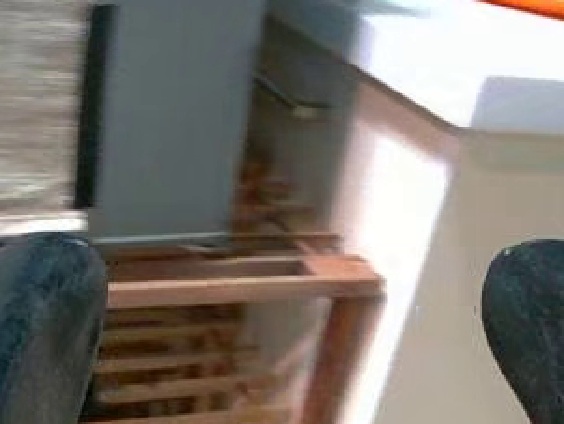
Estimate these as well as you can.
- the spot at 94,230 z-depth (mm): 432
- range the spot at 365,73 to the spot at 563,94 (mm): 144
- the spot at 563,94 vs the spot at 365,73 nearer camera: spot at 563,94
- nearest pick (the spot at 303,14, the spot at 56,58): spot at 56,58
- which nearer the spot at 282,423 or the spot at 365,116: spot at 365,116
- direct distance the spot at 94,230–the spot at 303,14 (mm): 275
- spatial distance the spot at 365,116 to the spot at 56,58 (mm): 239
